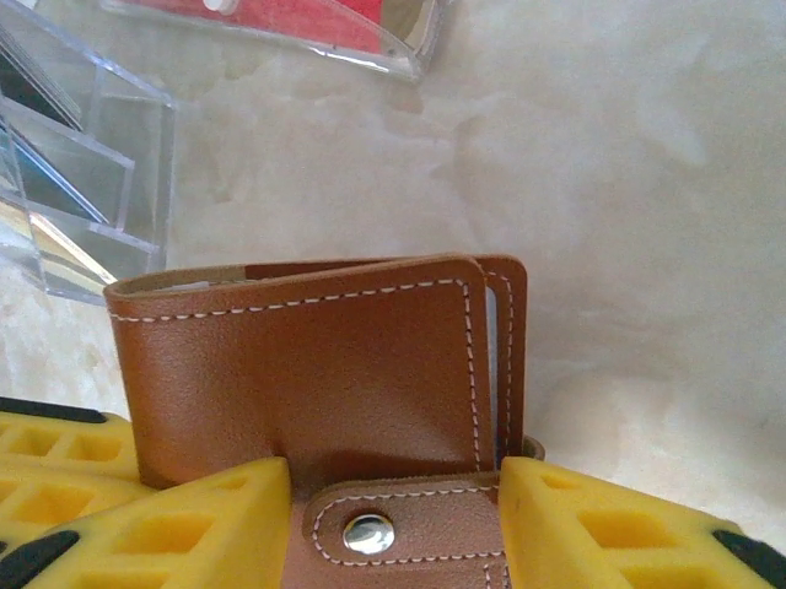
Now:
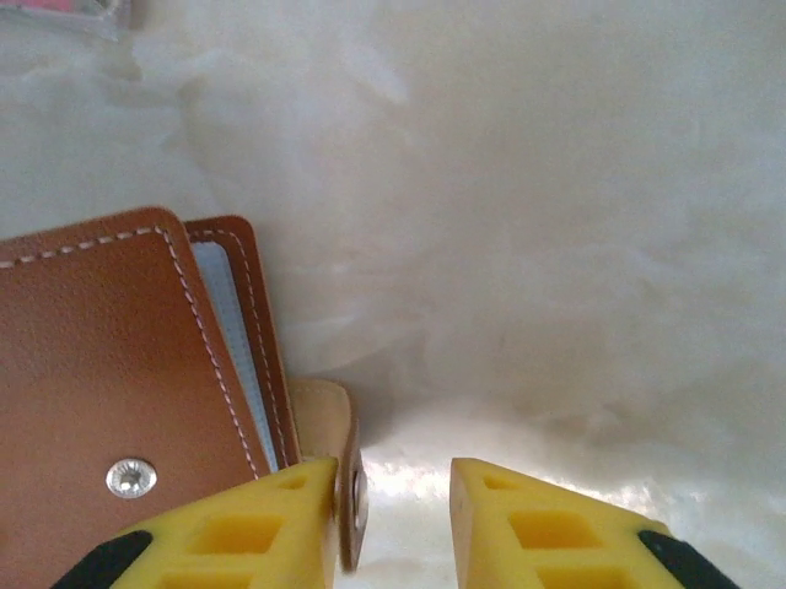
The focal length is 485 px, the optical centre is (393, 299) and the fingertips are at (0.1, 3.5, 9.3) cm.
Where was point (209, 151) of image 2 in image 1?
[475, 185]
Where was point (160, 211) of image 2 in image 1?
[464, 263]
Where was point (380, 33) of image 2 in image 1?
[685, 92]
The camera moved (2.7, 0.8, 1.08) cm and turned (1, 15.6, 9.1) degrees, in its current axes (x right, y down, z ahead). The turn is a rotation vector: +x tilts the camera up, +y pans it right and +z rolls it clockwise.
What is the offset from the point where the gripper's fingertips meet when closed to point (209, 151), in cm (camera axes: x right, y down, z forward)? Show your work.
Same point in image 1: (475, 185)
Lens distortion: small
Corrected for the turn = (475, 185) rotated by (-1, -15.6, -9.1) degrees = (324, 193)
Disparity in x = 324 - 209 = 115 px
Pixels from centre = 324 - 393 = -69 px
Depth = (focal length * move right - pixels from centre * move ahead) / disparity = (485 * 2.7 - (-69) * 1.08) / 115 = (1309.5 - (-74.52)) / 115 = 1384.02 / 115 = 12.0 cm
Right of the camera = (x - centre x) * depth / focal length = (209 - 393) * 12.0 / 485 = -4.6 cm
Down from the camera = (y - centre y) * depth / focal length = (151 - 299) * 12.0 / 485 = -3.7 cm
From the fingertips = (right, down, depth) - fingertips = (-4.6, -3.7, 12.0) - (0.1, 3.5, 9.3) = (-4.7, -7.2, 2.7) cm
Is that point where the fingertips would close? no
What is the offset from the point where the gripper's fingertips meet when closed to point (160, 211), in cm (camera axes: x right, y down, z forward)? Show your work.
Same point in image 1: (464, 263)
Lens distortion: small
Corrected for the turn = (464, 263) rotated by (-1, -15.6, -9.1) degrees = (326, 271)
Disparity in x = 326 - 160 = 166 px
Pixels from centre = 326 - 393 = -67 px
Depth = (focal length * move right - pixels from centre * move ahead) / disparity = (485 * 2.7 - (-67) * 1.08) / 166 = (1309.5 - (-72.36)) / 166 = 1381.86 / 166 = 8.3 cm
Right of the camera = (x - centre x) * depth / focal length = (160 - 393) * 8.3 / 485 = -4.0 cm
Down from the camera = (y - centre y) * depth / focal length = (211 - 299) * 8.3 / 485 = -1.5 cm
From the fingertips = (right, down, depth) - fingertips = (-4.0, -1.5, 8.3) - (0.1, 3.5, 9.3) = (-4.1, -5.0, -1.0) cm
Is that point where the fingertips would close? no
